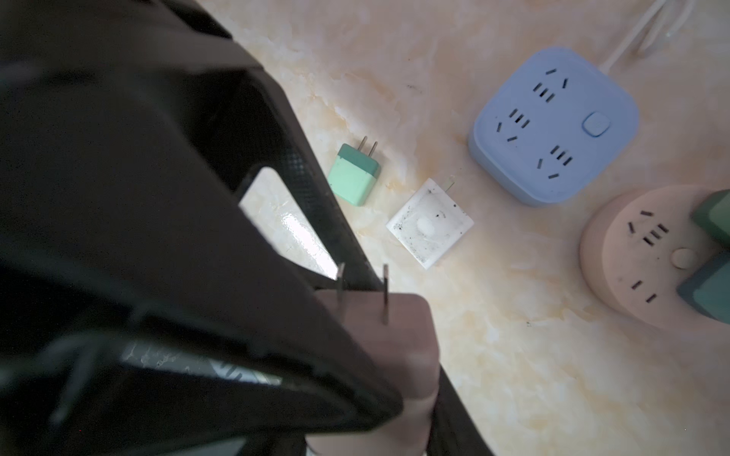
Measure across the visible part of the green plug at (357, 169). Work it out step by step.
Real size: about 4.3 cm
Edges: (336, 158), (376, 179)
Apparent size = sqrt((376 - 336)^2 + (179 - 158)^2) = 45 px
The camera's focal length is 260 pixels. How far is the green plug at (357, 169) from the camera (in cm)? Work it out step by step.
Depth = focal length * real size / apparent size = 260 * 4.3 / 45 = 24.8 cm
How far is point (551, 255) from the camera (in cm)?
22.9
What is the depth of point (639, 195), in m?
0.191
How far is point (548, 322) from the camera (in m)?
0.230
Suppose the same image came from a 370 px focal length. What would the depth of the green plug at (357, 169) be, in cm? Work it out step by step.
Depth = focal length * real size / apparent size = 370 * 4.3 / 45 = 35.4 cm
